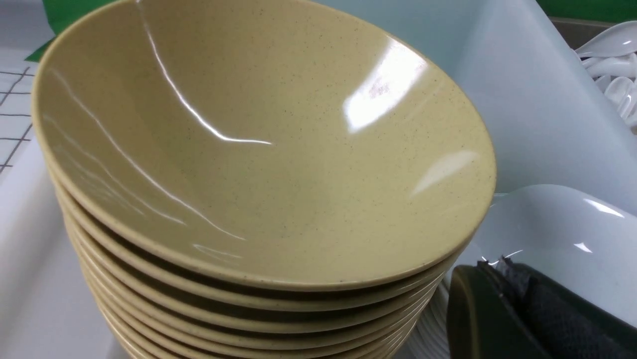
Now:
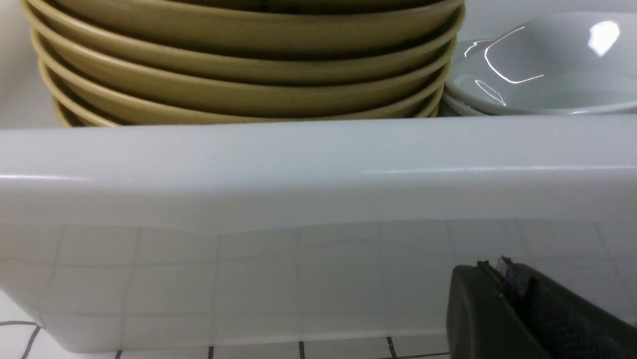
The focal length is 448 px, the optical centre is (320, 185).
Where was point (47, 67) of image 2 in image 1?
[102, 292]
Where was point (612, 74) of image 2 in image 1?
[591, 261]
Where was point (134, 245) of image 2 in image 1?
out of view
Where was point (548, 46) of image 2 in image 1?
[540, 215]
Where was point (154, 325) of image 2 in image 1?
out of view
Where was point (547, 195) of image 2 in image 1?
out of view
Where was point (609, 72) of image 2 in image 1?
[589, 258]
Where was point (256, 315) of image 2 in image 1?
out of view
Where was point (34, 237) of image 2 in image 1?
out of view
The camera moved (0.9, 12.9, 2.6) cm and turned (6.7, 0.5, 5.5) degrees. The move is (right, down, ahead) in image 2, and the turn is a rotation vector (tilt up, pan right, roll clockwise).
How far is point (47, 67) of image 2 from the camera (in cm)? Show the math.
Match in image 1: (102, 292)
Lens distortion: small
With the camera's turn undone = (102, 292) rotated by (-6.7, -0.5, -5.5) degrees = (103, 372)
Parallax in y = 372 - 67 = 305 px
Pixels from centre = 372 - 185 = 187 px
Depth = (focal length * move down - pixels from centre * move ahead) / parallax = (448 * 12.9 - 187 * 2.6) / 305 = (5779.2 - 486.2) / 305 = 5293 / 305 = 17.4 cm
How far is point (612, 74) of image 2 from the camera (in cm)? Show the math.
Match in image 1: (591, 261)
Lens distortion: small
With the camera's turn undone = (591, 261) rotated by (-6.7, -0.5, -5.5) degrees = (601, 289)
Parallax in y = 289 - 74 = 215 px
Pixels from centre = 289 - 185 = 104 px
Depth = (focal length * move down - pixels from centre * move ahead) / parallax = (448 * 12.9 - 104 * 2.6) / 215 = (5779.2 - 270.4) / 215 = 5508.8 / 215 = 25.6 cm
